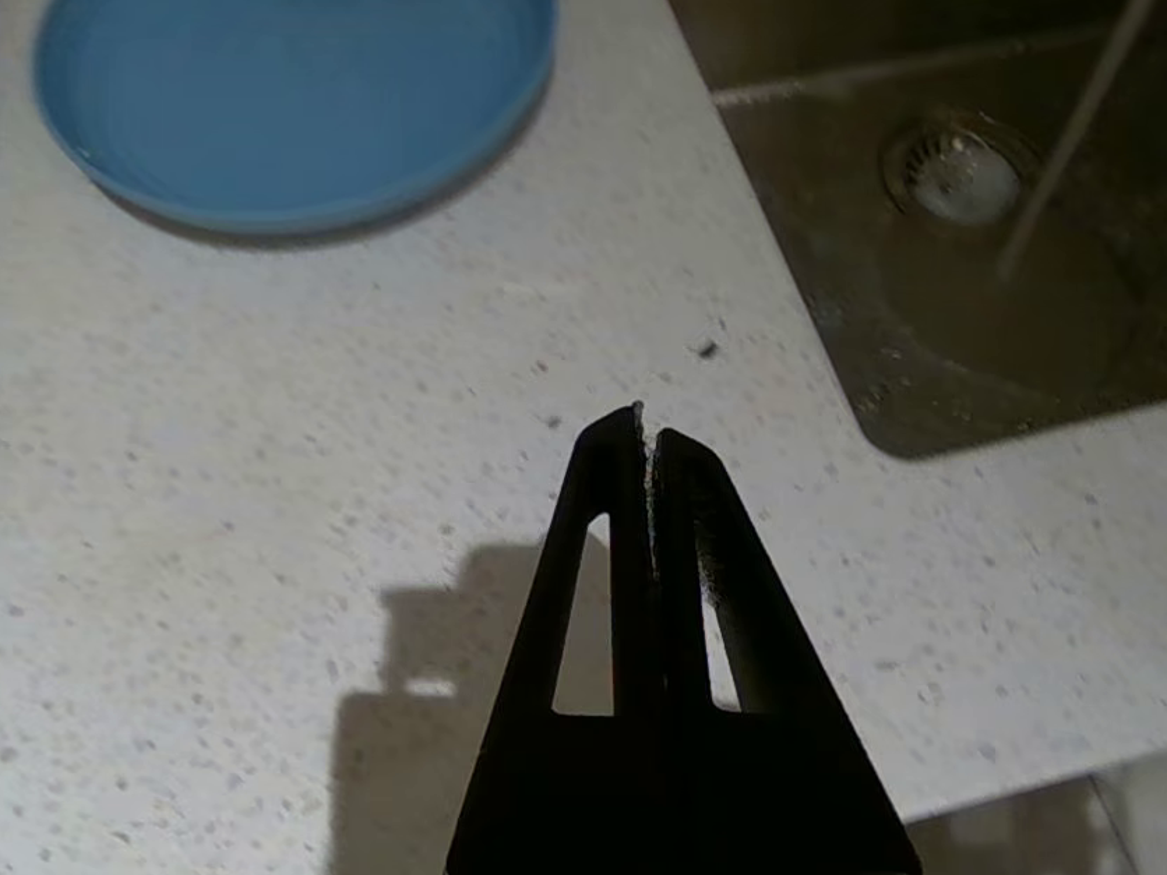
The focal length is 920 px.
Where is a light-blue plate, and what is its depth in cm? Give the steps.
Pixel: (272, 99)
Edges: (39, 101), (535, 101)
Size in pixels = 535 - 39 = 496 px
Actual size ≈ 18.3 cm
Depth = focal length × actual size / size in pixels = 920 × 18.3 / 496 = 33.9 cm
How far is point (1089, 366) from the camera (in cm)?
58.5
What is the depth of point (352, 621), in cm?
27.5
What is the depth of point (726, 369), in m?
0.309
